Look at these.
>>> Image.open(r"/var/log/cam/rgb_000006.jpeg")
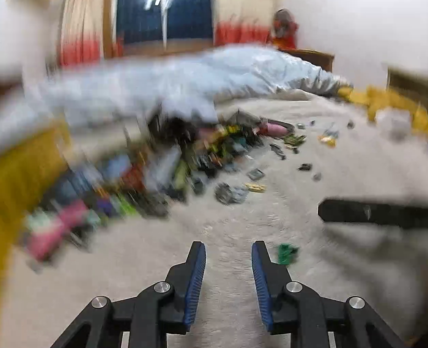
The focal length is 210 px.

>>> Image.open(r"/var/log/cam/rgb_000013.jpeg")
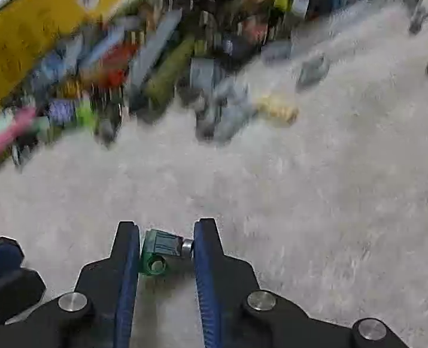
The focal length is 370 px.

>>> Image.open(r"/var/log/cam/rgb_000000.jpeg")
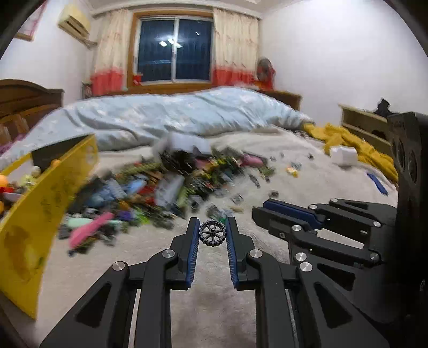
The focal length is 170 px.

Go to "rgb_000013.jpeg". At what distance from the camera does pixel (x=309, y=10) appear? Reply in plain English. That's 0.188 metres.
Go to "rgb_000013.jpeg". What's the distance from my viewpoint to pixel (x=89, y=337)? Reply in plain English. The depth is 0.071 metres.
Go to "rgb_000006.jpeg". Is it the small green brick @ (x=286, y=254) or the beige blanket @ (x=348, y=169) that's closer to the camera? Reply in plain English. The small green brick.
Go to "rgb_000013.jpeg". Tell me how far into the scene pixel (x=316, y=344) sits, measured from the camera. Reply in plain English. Roughly 0.070 metres.
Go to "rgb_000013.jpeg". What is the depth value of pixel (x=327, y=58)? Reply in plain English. Looks like 0.168 metres.
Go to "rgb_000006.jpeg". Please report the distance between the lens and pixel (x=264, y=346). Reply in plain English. I'd estimate 0.087 metres.
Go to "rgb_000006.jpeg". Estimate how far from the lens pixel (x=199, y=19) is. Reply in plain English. Pixel (x=199, y=19) sits about 2.350 metres away.
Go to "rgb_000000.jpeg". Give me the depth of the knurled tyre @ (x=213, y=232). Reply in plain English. It's 0.112 metres away.
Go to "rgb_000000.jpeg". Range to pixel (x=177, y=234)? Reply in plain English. Depth: 0.196 metres.
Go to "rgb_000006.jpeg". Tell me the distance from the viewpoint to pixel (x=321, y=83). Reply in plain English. About 0.758 metres from the camera.
